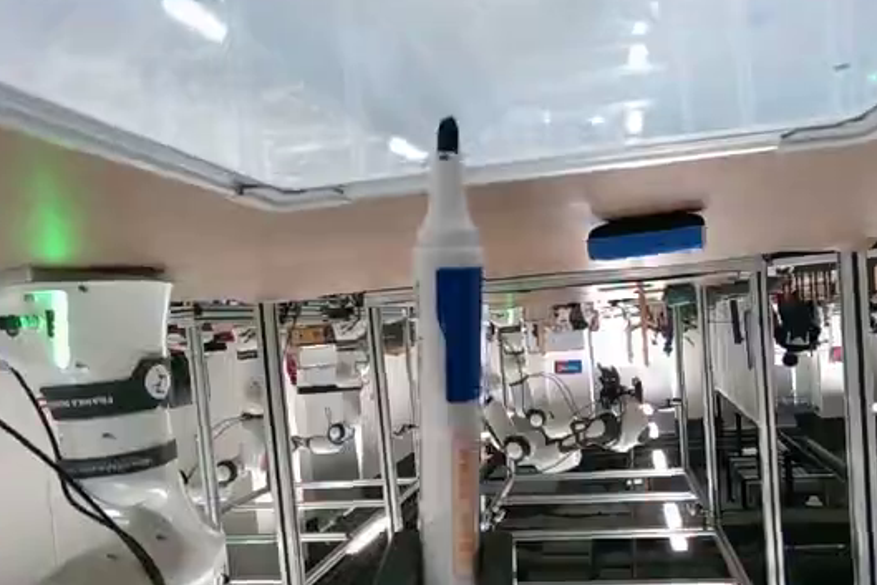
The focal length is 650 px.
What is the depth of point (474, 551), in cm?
14.1
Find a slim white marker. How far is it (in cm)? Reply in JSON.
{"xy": [451, 446], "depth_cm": 13.3}
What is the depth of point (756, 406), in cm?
185.5
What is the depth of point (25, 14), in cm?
13.8
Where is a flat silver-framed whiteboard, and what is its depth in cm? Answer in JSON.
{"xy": [503, 47], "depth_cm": 17.8}
